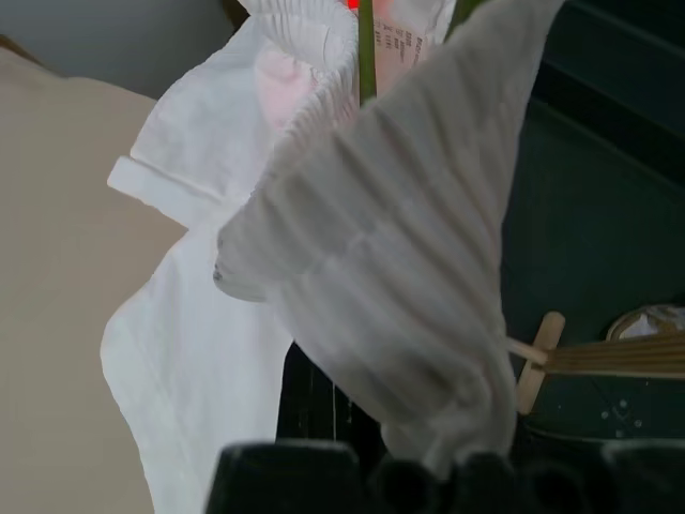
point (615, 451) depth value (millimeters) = 52
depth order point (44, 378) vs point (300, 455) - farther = point (44, 378)
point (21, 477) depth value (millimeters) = 315
